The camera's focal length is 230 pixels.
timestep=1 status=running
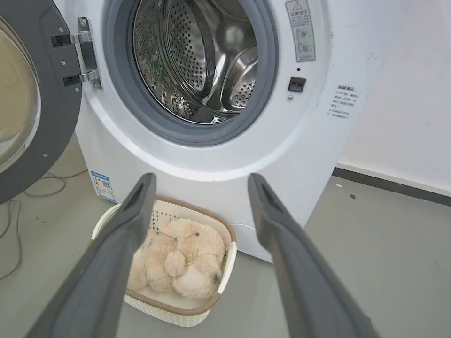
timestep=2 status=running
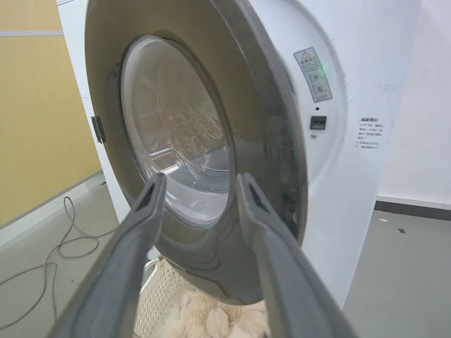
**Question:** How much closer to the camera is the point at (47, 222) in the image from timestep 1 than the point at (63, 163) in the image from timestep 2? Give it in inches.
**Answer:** 14.1 inches

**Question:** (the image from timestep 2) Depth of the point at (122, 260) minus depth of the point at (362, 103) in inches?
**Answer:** about -10.7 inches

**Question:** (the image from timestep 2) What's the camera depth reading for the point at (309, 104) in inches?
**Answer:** about 14.8 inches

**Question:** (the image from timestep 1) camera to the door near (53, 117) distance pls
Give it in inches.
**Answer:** about 16.3 inches

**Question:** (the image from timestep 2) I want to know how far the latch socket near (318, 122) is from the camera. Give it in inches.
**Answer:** about 15.1 inches

